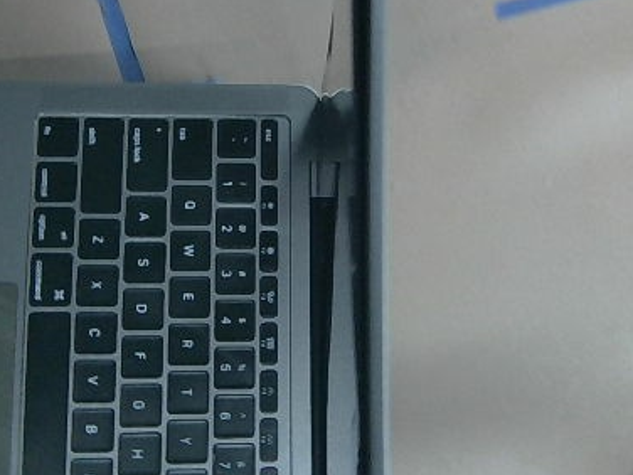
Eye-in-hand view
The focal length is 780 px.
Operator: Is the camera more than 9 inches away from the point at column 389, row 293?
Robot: yep
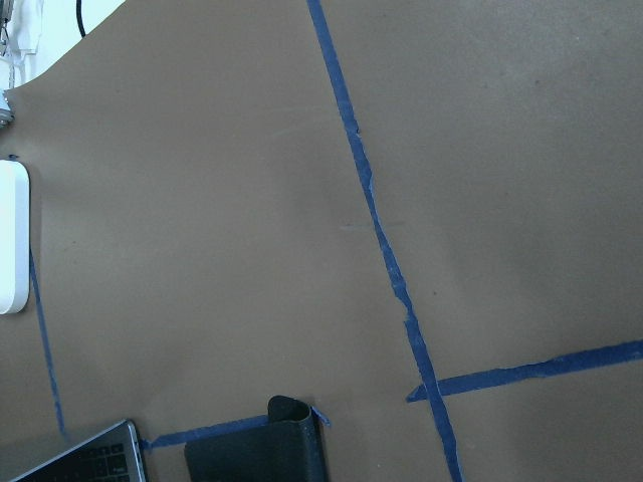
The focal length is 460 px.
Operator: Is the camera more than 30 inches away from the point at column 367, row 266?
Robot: nope
